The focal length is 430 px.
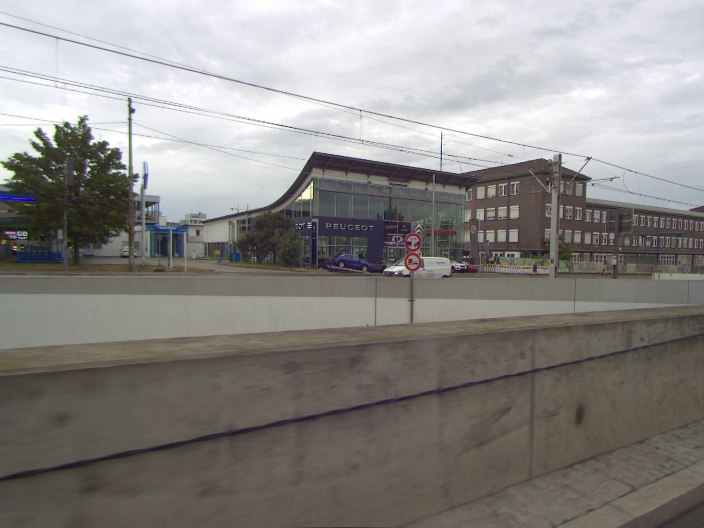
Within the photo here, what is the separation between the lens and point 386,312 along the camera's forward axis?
13714mm

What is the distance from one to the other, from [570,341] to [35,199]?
35453 mm

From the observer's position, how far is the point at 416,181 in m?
54.6

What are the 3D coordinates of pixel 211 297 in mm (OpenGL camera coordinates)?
(-3551, -815, -10898)

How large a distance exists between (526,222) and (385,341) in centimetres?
6368

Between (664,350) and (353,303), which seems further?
(353,303)

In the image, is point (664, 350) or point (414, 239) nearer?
point (664, 350)

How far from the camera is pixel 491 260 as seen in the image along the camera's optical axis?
59449 mm

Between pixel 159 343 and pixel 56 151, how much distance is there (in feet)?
87.2

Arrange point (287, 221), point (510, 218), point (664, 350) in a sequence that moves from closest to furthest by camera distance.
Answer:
1. point (664, 350)
2. point (287, 221)
3. point (510, 218)

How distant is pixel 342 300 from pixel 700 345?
9.47 m

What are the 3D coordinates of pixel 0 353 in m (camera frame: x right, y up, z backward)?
(-7.17, -1.75, -8.73)

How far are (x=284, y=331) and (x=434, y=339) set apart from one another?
17.5ft

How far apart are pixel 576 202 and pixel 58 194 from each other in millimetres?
73629

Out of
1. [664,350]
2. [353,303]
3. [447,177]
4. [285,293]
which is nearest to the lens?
[664,350]

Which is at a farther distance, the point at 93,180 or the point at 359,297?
the point at 93,180

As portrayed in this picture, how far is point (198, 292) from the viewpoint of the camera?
10737mm

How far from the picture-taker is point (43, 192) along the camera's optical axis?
29096 mm

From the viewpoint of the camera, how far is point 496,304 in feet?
53.7

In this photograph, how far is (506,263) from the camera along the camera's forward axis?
57973 millimetres

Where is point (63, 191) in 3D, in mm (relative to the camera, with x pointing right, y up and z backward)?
(-19567, 4708, -29135)

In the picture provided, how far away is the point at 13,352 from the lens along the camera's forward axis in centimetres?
884

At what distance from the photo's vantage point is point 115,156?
32.9 metres
